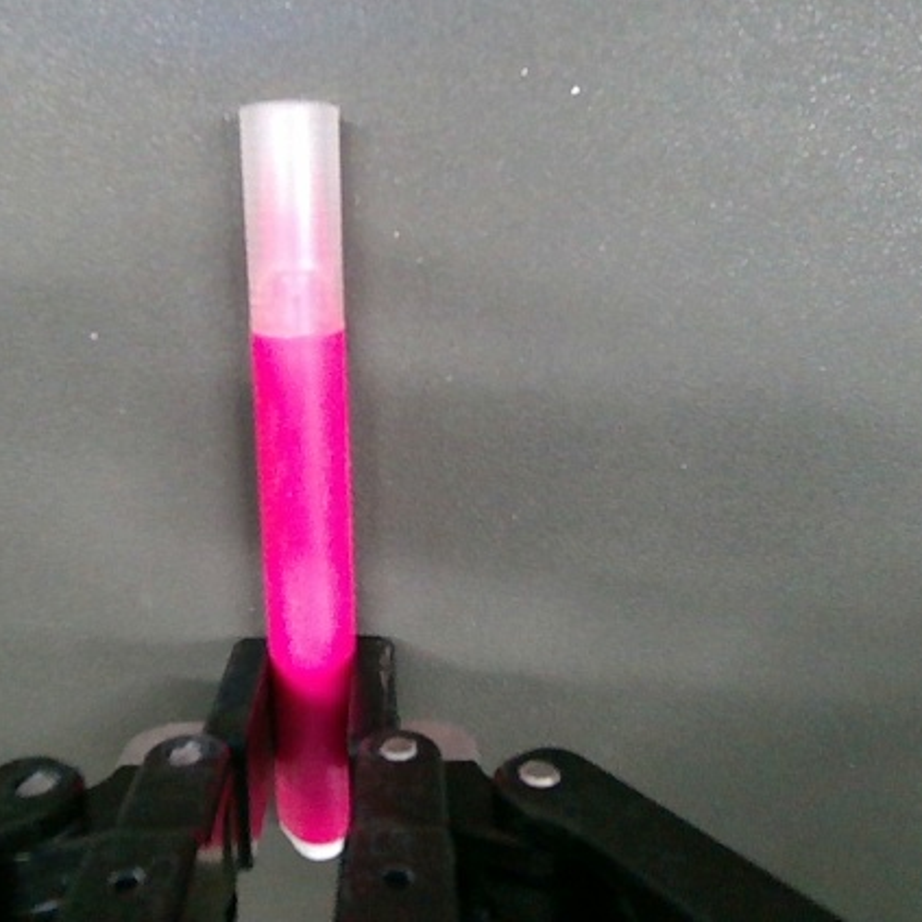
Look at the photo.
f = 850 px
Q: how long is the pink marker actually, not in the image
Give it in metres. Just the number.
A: 0.13
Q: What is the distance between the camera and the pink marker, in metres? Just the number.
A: 0.13
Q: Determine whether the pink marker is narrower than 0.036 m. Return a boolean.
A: true
